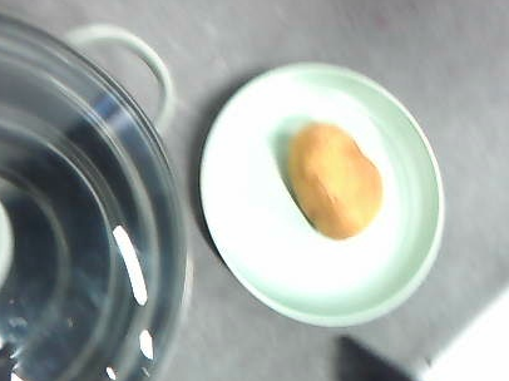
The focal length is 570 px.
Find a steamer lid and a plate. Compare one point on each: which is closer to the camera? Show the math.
Steamer lid: pixel (80, 167), depth ≈ 36.4 cm
Plate: pixel (256, 167), depth ≈ 45.5 cm
Depths: 36.4 < 45.5
Closer: steamer lid
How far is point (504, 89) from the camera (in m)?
0.527
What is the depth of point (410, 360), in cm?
46.1
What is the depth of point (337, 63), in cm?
48.9
